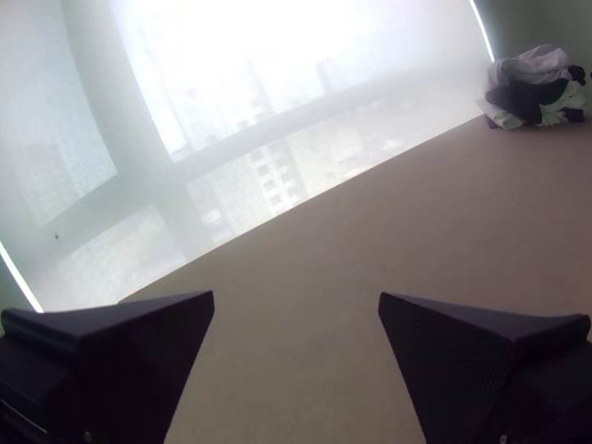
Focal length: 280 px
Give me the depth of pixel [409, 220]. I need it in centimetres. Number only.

35.4

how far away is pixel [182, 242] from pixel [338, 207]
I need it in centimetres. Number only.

39.8

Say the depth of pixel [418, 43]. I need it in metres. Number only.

0.717

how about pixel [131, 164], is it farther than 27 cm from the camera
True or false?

true

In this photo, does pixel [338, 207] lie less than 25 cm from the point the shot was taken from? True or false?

false

